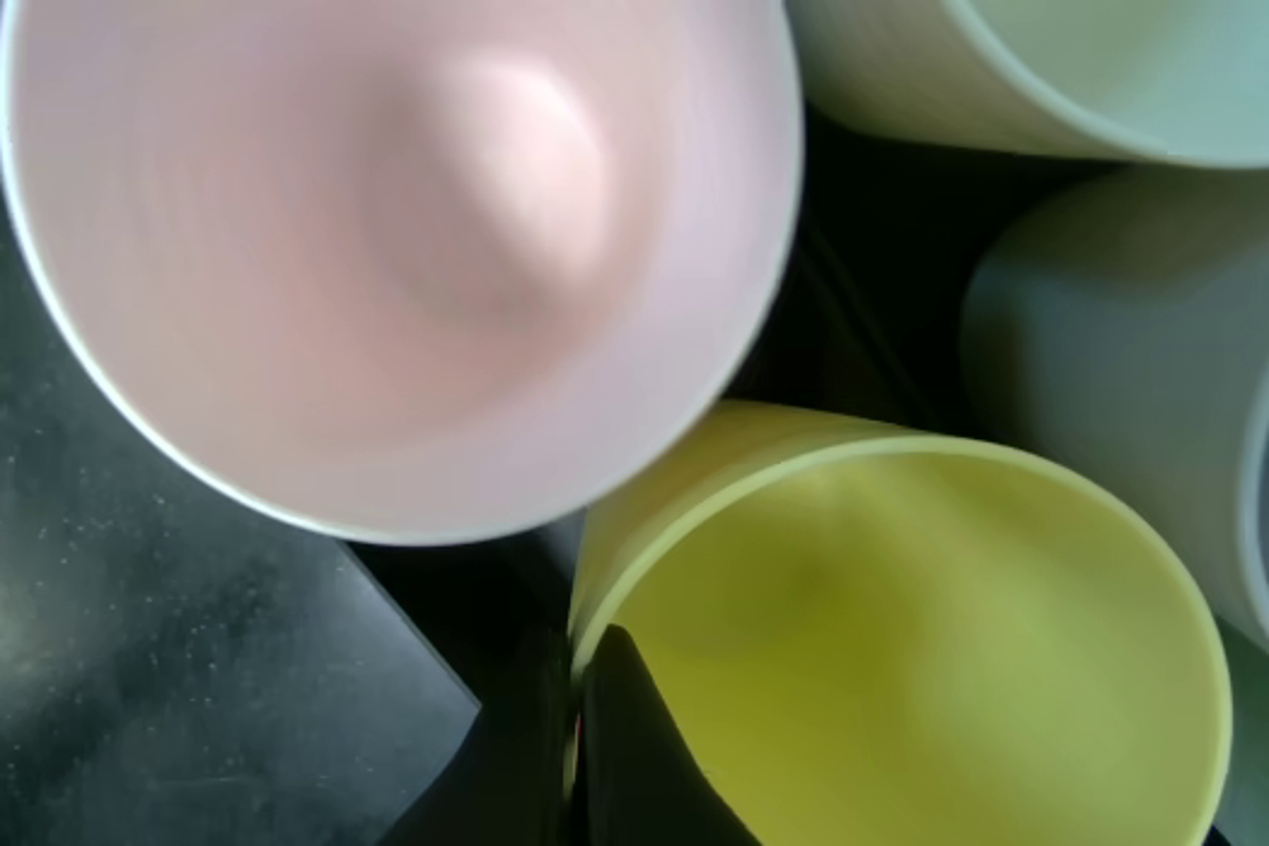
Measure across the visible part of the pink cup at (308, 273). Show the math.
True size ≈ 7.3 cm
Opposite edges: (30, 273), (779, 273)
Size in pixels = 779 − 30 = 749 px
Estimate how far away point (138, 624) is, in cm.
18.3
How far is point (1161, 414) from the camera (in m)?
0.10
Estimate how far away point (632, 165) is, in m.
0.14
